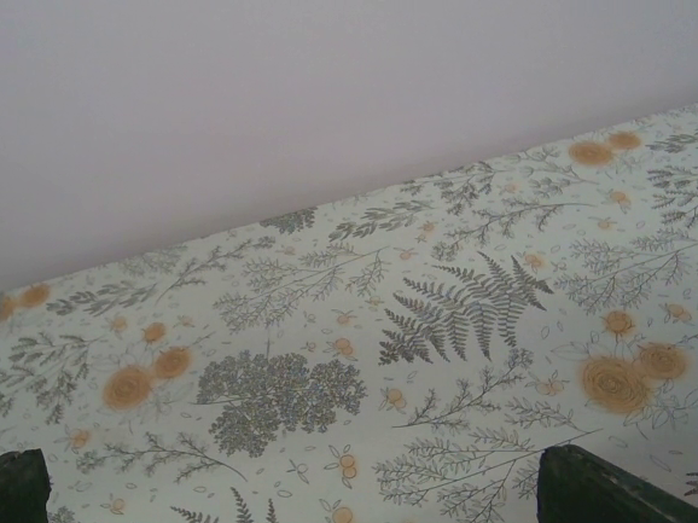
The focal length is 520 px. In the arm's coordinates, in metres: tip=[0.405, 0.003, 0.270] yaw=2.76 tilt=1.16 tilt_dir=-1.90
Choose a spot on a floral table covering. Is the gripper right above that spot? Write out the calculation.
Floral table covering: at (294, 387)
Going straight down, the gripper lands: below the picture
Gap right in the picture ≈ -0.030 m
Gap up in the picture ≈ 0.172 m
Picture right, in the arm's axes = (cos(yaw), sin(yaw)) = (cos(2.76), sin(2.76)) = (-0.928, 0.372)
Picture up, in the arm's axes = (-sin(yaw), cos(yaw)) = (-0.372, -0.928)
Move = gap right × picture right + gap up × picture up = -0.030 × (-0.928, 0.372) + 0.172 × (-0.372, -0.928) = (-0.036, -0.171) m
Target = tip + move = (0.405, 0.003) + (-0.036, -0.171) = (0.369, -0.168) m
Distance to move = √((-0.036)² + (-0.171)²) = 0.175 m
Lined up (within 0.02 m)? 0.175 ≥ 0.02, so no
